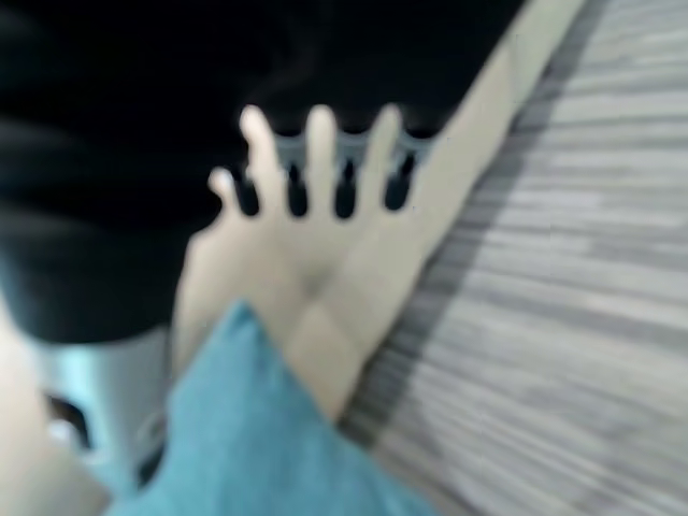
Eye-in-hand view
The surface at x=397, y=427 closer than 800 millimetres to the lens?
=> yes
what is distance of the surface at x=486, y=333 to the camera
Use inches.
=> about 19.6 inches
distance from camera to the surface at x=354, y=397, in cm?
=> about 53.2 centimetres
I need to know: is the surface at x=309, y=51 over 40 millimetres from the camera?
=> yes
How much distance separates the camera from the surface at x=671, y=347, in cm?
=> about 38.6 centimetres
